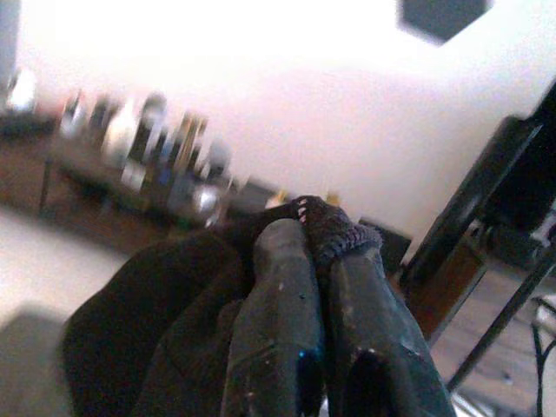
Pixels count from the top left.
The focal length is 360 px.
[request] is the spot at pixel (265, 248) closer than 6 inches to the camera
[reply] Yes.
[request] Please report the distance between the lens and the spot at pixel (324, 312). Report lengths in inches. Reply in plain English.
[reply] It's about 2.7 inches away.
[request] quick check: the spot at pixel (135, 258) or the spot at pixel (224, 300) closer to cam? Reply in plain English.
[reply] The spot at pixel (224, 300) is closer to the camera.
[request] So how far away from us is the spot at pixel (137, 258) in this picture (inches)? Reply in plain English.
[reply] 4.9 inches, roughly.
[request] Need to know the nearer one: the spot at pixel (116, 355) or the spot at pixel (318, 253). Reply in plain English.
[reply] the spot at pixel (318, 253)
